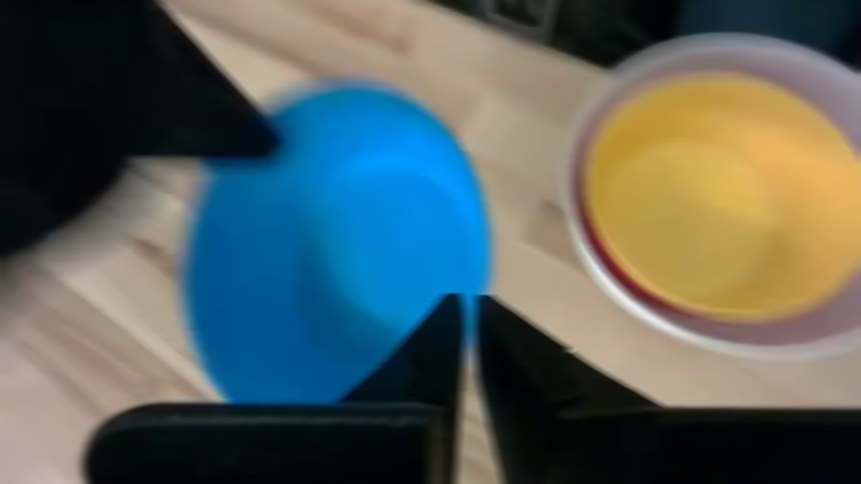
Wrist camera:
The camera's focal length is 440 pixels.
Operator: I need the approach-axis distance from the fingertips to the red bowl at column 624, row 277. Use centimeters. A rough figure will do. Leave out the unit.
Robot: 9
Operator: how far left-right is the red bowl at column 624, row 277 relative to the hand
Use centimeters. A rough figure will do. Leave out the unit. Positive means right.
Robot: 8
